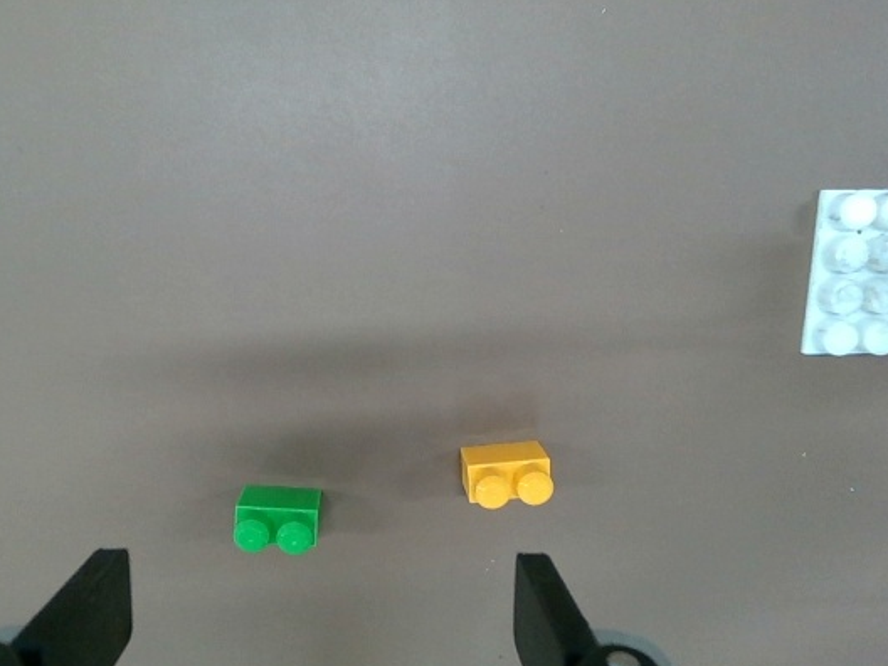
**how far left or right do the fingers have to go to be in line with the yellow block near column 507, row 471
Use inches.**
Right by 4.5 inches

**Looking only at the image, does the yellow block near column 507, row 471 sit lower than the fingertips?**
No

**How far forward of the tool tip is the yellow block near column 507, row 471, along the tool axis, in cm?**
31.7 centimetres

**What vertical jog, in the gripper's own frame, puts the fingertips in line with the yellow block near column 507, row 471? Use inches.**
Down by 3.1 inches

